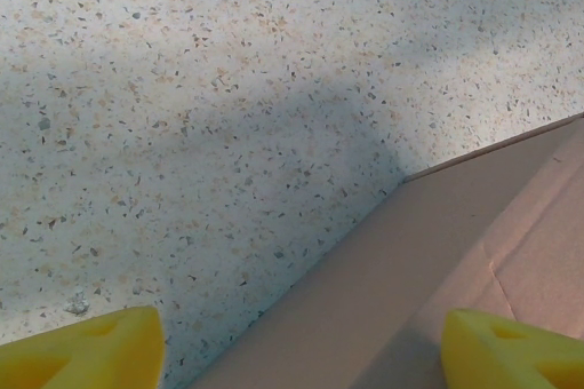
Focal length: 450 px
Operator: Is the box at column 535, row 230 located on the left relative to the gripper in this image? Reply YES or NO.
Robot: NO
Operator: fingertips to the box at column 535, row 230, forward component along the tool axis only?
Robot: 0.03 m
